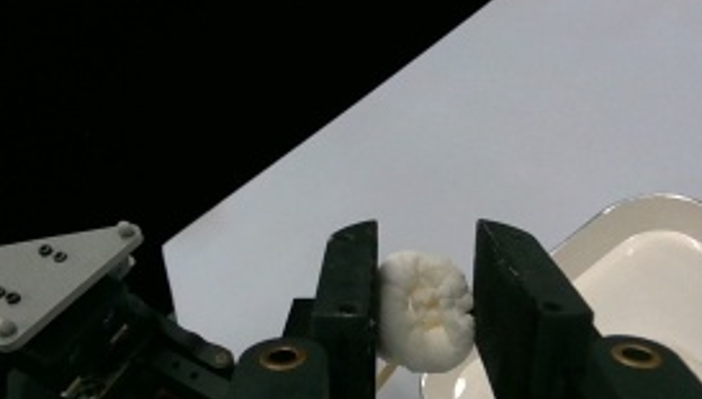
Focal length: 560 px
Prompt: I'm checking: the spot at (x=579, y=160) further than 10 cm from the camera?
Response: Yes

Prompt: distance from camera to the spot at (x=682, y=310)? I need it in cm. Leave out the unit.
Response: 22.0

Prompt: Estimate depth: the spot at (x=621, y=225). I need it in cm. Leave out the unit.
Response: 25.9

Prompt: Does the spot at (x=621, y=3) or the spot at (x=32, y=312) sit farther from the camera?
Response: spot at (x=621, y=3)

